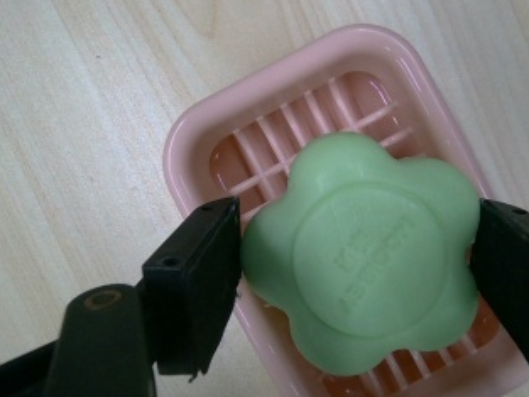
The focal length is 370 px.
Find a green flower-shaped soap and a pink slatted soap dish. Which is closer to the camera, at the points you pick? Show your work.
Green flower-shaped soap: pixel (360, 252), depth ≈ 7.4 cm
Pink slatted soap dish: pixel (217, 119), depth ≈ 11.2 cm
Comparison: 7.4 < 11.2
Closer: green flower-shaped soap
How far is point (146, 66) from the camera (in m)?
0.14
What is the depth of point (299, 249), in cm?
7.5
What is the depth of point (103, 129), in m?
0.14
